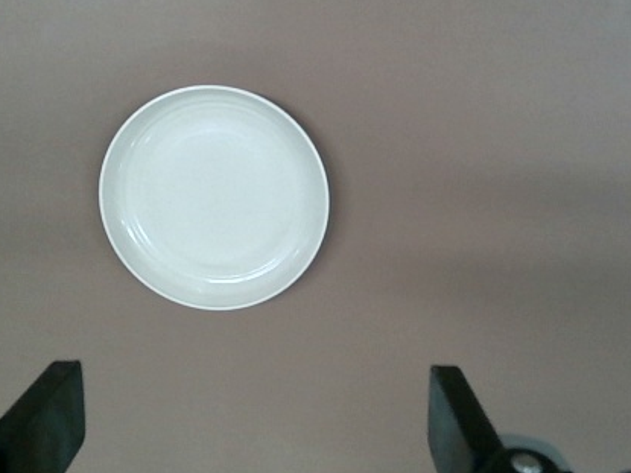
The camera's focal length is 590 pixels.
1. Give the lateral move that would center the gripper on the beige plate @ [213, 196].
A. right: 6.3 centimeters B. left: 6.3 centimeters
B
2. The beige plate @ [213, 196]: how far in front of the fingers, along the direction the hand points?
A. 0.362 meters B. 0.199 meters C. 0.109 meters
A
